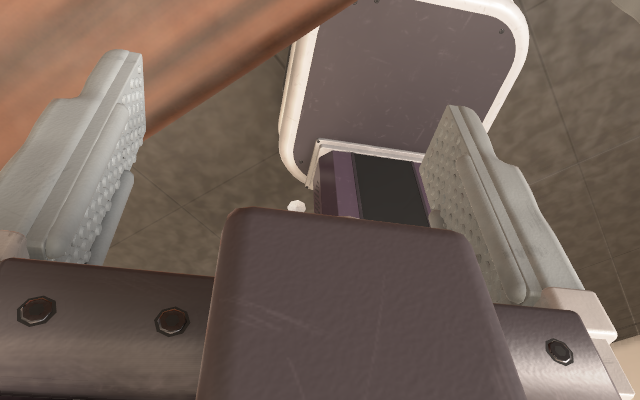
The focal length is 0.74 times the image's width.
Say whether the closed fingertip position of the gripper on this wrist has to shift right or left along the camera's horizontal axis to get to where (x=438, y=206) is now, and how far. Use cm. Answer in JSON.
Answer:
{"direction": "right", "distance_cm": 4.5}

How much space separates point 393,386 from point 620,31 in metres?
1.268

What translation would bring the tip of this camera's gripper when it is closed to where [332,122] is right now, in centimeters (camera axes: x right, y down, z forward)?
(3.2, -11.9, 74.0)

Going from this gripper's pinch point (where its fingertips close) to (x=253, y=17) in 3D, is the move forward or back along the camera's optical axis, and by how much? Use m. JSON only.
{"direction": "forward", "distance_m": 0.084}

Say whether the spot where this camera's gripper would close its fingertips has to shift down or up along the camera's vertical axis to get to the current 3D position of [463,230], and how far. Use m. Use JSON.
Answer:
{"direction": "down", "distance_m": 0.036}

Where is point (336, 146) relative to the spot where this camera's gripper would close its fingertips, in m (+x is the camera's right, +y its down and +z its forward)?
(0.040, -0.077, 0.767)

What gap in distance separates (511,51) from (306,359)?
877 mm

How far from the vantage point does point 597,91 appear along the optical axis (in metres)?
1.156

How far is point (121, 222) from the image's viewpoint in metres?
1.401

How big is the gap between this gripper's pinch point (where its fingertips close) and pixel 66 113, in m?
0.069

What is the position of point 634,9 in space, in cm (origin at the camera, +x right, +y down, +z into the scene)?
(13.2, -8.0, 19.9)

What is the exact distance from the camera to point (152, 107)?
27.3 cm

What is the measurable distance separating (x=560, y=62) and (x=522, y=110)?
0.138m

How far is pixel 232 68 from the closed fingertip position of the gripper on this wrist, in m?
0.121

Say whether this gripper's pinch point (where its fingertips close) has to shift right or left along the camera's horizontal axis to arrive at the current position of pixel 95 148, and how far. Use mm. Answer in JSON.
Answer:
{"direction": "left", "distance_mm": 42}

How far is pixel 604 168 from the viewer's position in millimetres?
1327

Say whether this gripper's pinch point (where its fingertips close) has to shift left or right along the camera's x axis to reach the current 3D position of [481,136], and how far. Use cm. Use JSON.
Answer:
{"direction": "right", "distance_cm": 5.6}

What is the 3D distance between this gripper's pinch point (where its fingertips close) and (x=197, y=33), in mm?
120

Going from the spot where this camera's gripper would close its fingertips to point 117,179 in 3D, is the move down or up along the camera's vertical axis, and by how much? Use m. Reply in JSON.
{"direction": "down", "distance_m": 0.022}

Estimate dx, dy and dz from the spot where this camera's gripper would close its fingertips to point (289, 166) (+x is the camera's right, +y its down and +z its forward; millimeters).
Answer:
(-54, -41, 813)
